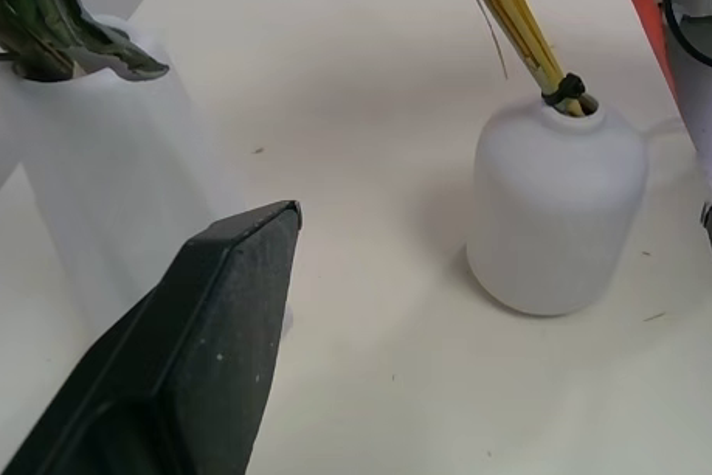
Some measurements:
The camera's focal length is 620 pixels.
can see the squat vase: true
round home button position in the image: round home button not found
